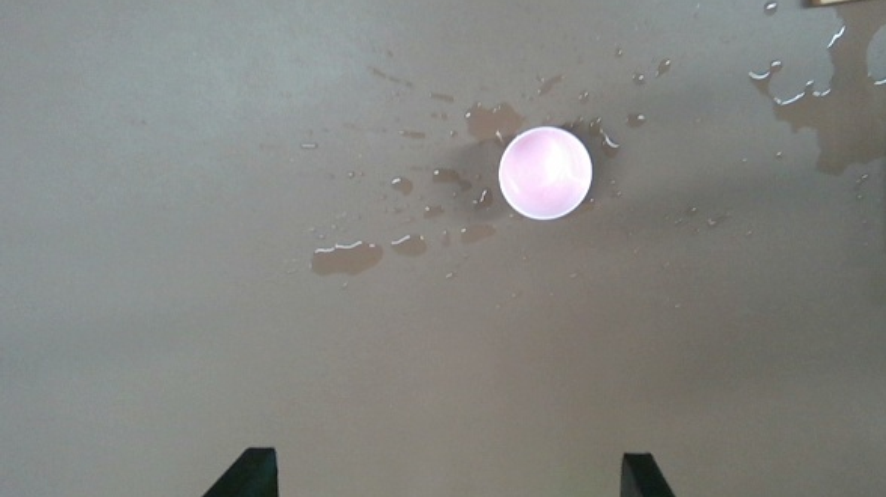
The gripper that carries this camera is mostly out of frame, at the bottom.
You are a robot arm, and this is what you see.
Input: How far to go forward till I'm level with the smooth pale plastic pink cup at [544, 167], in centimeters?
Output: 38.5 centimeters
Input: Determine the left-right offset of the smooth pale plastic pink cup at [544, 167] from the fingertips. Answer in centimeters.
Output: right: 6.3 centimeters
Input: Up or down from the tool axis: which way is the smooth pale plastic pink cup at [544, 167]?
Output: up
